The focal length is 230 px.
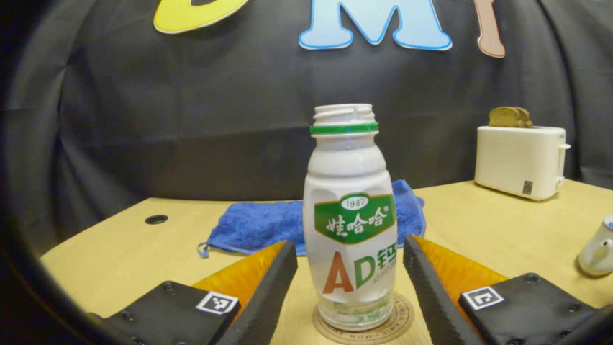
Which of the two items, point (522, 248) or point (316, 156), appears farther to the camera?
point (522, 248)

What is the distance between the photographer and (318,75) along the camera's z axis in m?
0.46

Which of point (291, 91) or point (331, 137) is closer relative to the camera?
point (331, 137)

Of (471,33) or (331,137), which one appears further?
(471,33)

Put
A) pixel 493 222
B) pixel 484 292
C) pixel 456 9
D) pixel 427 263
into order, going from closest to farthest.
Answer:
pixel 484 292 < pixel 427 263 < pixel 493 222 < pixel 456 9

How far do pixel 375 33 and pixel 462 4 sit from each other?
0.34 meters

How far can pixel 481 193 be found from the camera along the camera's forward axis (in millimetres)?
426

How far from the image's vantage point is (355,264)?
118 millimetres

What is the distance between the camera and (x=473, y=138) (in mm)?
478

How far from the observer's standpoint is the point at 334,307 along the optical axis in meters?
0.14

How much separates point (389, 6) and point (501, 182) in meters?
0.57

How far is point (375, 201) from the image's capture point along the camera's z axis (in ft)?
0.37

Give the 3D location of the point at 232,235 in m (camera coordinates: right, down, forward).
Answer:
(-0.110, 0.105, 0.314)

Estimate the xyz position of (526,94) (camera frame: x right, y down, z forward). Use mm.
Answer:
(682, -254, 428)

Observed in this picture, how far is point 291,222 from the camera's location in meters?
0.35

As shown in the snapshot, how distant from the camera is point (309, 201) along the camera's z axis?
0.12 meters

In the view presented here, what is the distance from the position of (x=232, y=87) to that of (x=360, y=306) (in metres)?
0.52

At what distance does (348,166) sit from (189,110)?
53.1 cm

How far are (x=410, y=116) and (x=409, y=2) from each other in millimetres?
355

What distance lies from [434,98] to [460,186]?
10.59 inches

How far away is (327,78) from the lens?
18.14 inches

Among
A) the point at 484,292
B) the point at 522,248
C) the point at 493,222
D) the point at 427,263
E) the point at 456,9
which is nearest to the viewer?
the point at 484,292

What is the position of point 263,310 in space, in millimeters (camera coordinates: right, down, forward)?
(-23, 73, 88)
